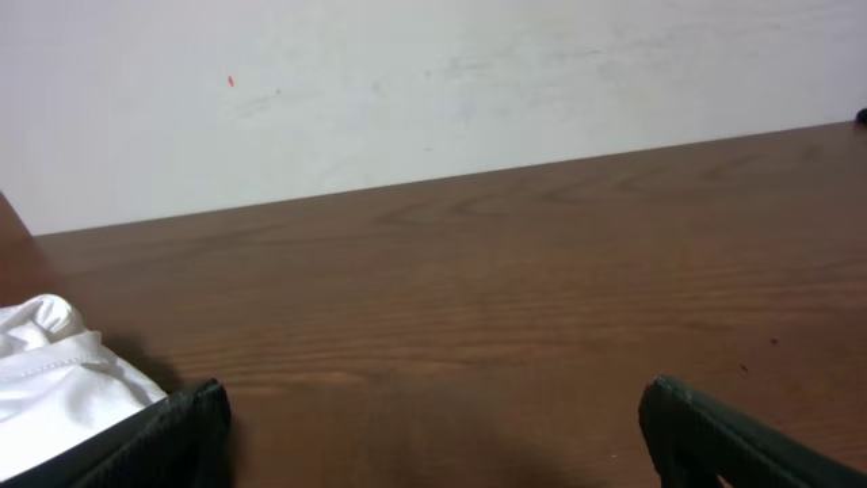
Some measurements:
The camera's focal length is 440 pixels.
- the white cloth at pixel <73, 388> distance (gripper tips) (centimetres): 21.5
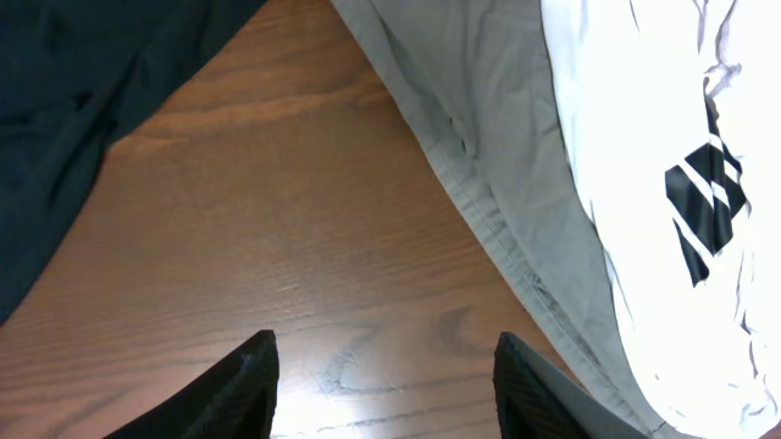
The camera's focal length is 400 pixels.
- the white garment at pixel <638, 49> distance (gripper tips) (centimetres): 34.3
